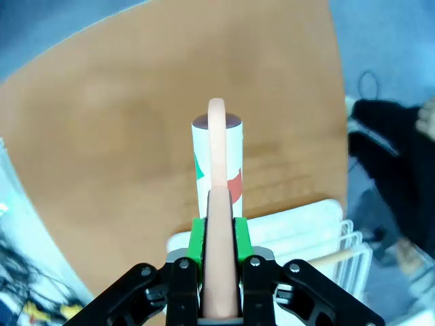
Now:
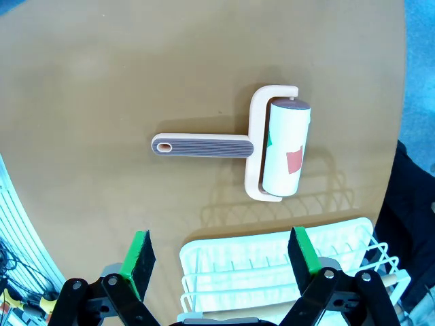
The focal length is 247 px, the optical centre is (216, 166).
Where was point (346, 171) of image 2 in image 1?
[299, 160]
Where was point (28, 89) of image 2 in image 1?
[33, 129]
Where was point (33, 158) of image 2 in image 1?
[45, 182]
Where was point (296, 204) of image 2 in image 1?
[259, 195]
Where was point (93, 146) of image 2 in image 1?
[88, 167]
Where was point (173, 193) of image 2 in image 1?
[154, 196]
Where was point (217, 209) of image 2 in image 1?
[192, 205]
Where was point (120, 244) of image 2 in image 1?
[122, 244]
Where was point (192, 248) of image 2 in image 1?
[178, 240]
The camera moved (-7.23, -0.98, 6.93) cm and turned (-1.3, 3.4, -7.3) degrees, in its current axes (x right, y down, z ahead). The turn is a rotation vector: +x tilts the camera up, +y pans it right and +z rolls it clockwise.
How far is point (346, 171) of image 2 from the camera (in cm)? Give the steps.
In image 1: (299, 160)
Lens distortion: too large to triangulate
Depth ≈ 31.0 cm
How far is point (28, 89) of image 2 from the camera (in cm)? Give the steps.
In image 1: (33, 129)
Lens distortion: too large to triangulate
Depth ≈ 24.0 cm
